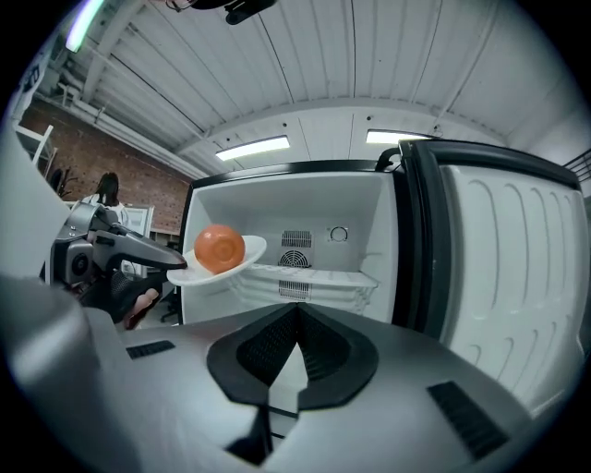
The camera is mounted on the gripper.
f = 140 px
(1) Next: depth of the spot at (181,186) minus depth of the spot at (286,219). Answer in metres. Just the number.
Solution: 1.886
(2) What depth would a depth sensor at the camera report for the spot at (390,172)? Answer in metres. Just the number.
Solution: 0.160
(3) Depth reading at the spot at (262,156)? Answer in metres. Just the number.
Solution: 2.477
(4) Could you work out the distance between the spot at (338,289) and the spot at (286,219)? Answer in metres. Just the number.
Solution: 0.240
